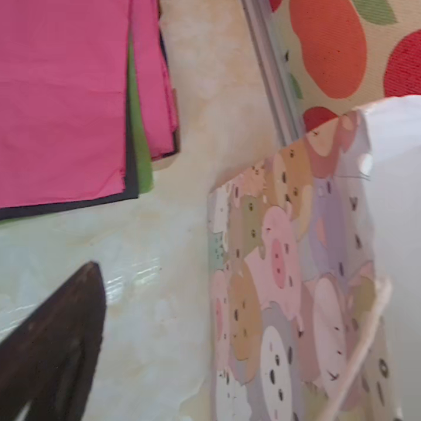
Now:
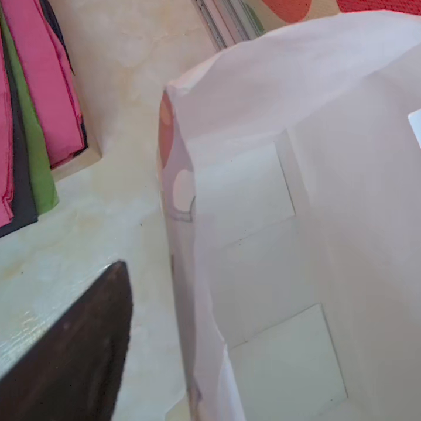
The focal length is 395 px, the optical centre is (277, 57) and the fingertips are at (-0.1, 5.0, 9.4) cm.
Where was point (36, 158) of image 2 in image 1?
[139, 149]
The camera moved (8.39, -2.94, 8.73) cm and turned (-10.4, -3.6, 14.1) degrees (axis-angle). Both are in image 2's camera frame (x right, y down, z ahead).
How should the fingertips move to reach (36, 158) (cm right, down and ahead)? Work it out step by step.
Same point in image 1: (139, 149)
Lens distortion: small
Without the rotation = (139, 149) rotated by (10.4, 3.6, -14.1) degrees = (186, 102)
Parallax in x = 186 - 36 = 150 px
Pixels from centre = 186 - 277 = -91 px
Depth = (focal length · move right - pixels from centre · move ahead) / parallax = (395 · 8.39 - (-91) · 8.73) / 150 = (3314.05 - (-794.43)) / 150 = 4108.48 / 150 = 27.4 cm
Right of the camera ≈ -16.8 cm
Down from the camera ≈ 6.6 cm
Offset = (right, down, depth) - fingertips = (-16.8, 6.6, 27.4) - (-0.1, 5.0, 9.4) = (-16.7, 1.6, 18.0) cm
Between the fingers? no
